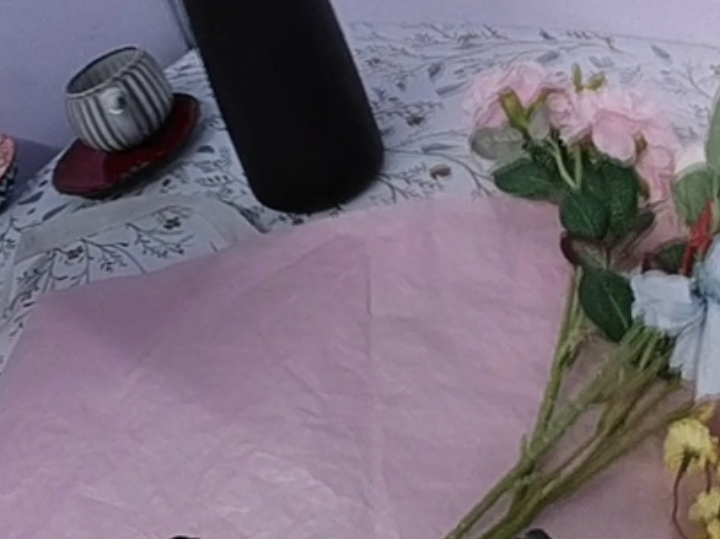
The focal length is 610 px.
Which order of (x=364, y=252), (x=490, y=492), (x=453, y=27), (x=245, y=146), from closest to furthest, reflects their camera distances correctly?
(x=490, y=492) → (x=364, y=252) → (x=245, y=146) → (x=453, y=27)

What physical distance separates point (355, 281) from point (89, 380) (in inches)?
6.87

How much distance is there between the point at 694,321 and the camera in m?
0.196

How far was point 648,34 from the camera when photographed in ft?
1.515

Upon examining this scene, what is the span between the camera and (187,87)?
626mm

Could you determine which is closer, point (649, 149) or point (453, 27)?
point (649, 149)

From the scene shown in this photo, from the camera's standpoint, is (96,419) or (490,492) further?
(96,419)

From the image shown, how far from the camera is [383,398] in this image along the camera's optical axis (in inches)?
11.11

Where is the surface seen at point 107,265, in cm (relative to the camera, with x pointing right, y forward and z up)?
(-18.9, 42.4, 0.3)

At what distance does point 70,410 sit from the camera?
0.326 metres

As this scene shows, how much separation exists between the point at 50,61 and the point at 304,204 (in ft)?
1.479

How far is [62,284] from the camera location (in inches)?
16.56

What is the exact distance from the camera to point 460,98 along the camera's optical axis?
463 millimetres

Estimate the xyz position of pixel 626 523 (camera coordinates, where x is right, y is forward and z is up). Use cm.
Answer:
(10.5, 20.7, -10.0)

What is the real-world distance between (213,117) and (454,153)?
0.258 meters

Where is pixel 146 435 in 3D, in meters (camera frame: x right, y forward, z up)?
(-0.114, 0.301, -0.089)

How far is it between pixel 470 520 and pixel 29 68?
665 mm

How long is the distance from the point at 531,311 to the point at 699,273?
3.99 inches

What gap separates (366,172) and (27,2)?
0.491 meters

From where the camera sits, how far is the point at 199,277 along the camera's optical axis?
1.247 ft

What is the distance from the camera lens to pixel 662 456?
0.221m

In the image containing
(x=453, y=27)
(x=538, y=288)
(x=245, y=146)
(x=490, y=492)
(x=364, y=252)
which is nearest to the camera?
(x=490, y=492)

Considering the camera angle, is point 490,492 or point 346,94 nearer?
point 490,492
